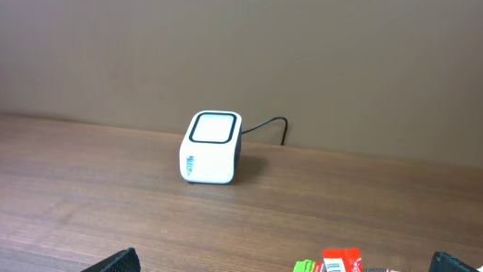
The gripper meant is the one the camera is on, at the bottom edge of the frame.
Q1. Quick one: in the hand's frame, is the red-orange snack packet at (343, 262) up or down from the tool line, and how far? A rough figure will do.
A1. Down: 12 centimetres.

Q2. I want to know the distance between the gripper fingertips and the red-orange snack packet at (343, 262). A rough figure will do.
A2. 18 centimetres.

